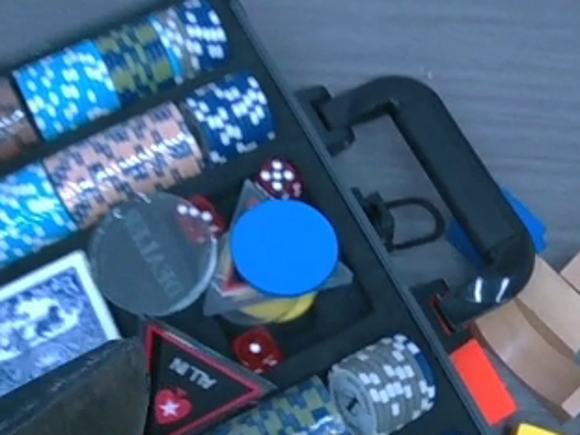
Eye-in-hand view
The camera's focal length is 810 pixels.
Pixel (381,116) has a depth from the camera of 43 cm.
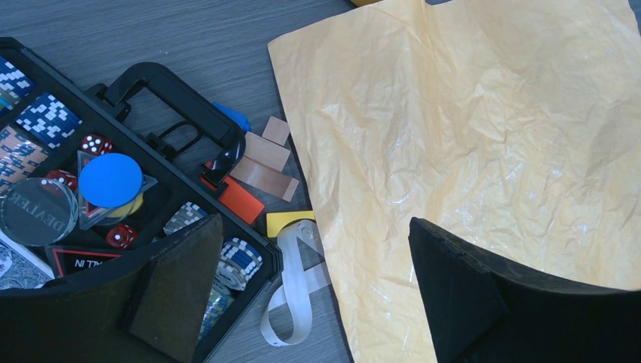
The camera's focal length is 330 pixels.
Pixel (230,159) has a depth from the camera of 31 cm.
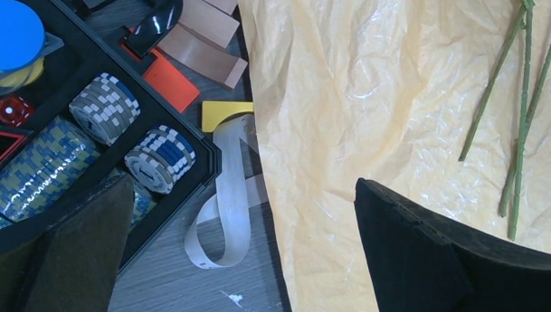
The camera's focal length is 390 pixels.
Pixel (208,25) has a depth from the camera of 30 cm.
